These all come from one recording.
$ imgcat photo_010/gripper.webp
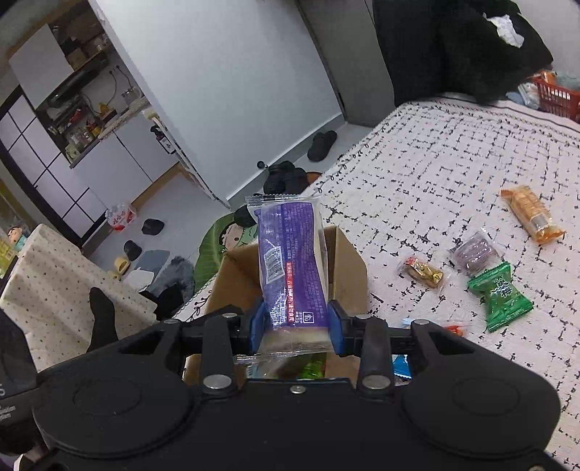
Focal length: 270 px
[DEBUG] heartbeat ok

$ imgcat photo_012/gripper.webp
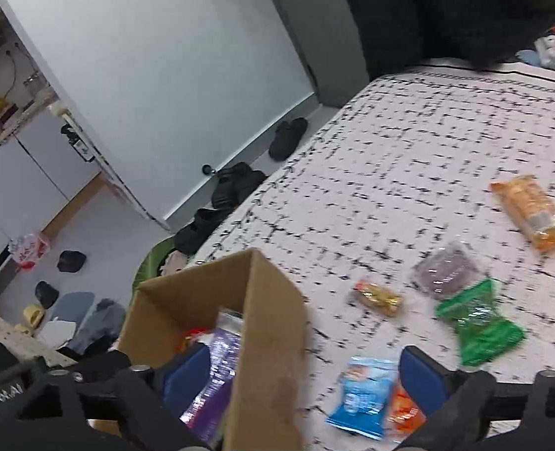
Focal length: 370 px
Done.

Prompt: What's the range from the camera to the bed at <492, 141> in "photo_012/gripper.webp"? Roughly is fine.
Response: It's about 39 cm away.

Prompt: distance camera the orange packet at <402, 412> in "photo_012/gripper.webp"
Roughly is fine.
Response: The camera is 23 cm from the orange packet at <402, 412> in "photo_012/gripper.webp".

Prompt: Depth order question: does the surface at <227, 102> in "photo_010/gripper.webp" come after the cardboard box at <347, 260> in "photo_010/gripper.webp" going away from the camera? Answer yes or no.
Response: Yes.

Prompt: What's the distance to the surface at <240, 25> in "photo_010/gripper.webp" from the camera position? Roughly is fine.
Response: It's roughly 101 cm from the lens.

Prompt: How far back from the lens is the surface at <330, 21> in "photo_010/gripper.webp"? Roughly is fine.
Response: It's about 106 cm away.

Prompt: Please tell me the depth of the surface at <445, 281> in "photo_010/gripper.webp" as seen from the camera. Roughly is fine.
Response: The depth is 27 cm.

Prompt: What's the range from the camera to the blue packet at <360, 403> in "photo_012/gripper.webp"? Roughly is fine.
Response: It's roughly 25 cm from the lens.

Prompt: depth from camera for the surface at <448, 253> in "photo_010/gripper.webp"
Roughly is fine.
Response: 29 cm or so.

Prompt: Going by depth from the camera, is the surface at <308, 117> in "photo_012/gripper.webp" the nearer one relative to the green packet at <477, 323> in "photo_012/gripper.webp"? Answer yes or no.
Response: No.

